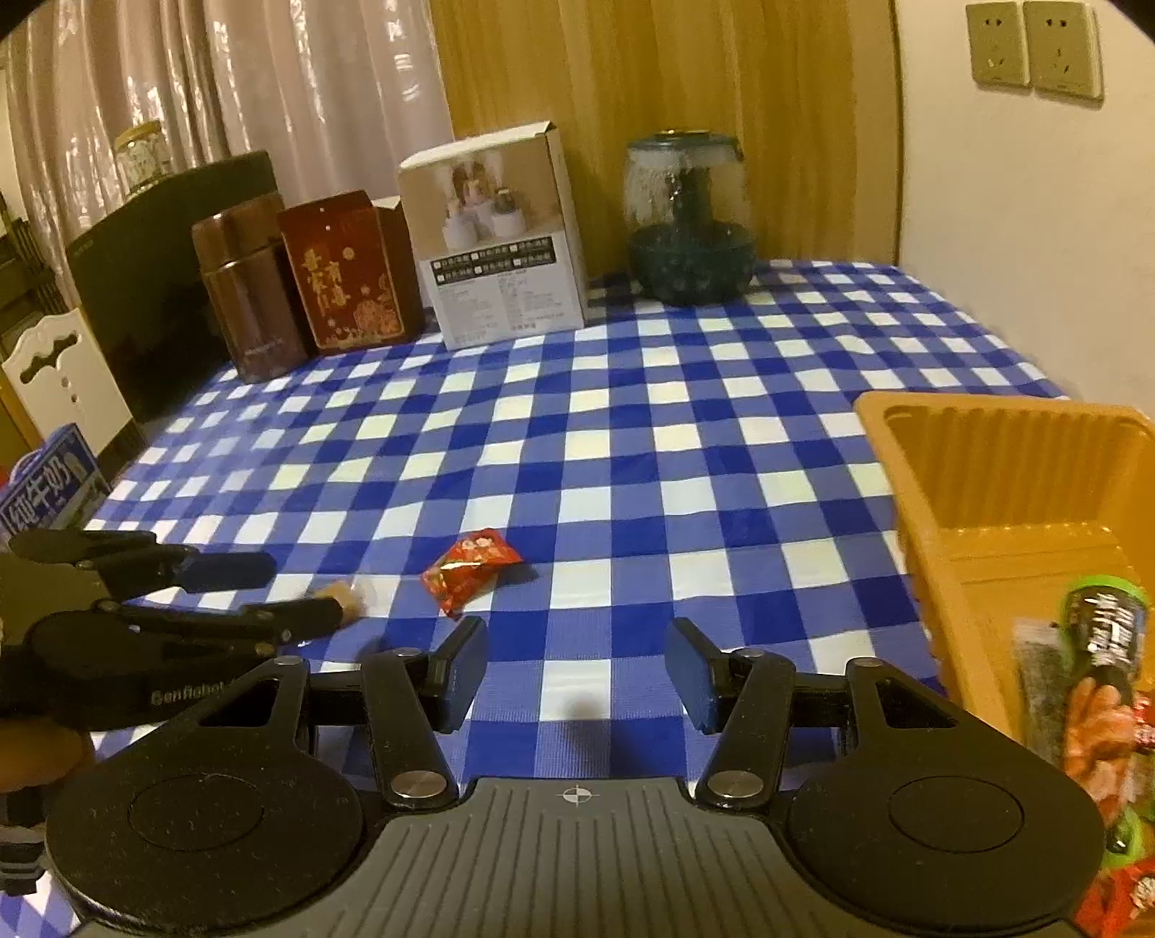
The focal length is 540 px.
need width of the red snack packet Just about 2.7 cm.
Give me the depth of the red tin at x=347, y=275. The depth is 46.1 cm.
Please determine how far apart the orange basket at x=975, y=426 and the brown tin at x=250, y=304 are. It comes to 60.5 cm.
How much distance separates the camera from the brown tin at x=250, y=304? Looks like 45.7 cm.
How far off is the white carton box from whoever took this picture? It's about 42.2 cm away.
Length of the red snack packet (longest side)? Somewhere around 4.4 cm.
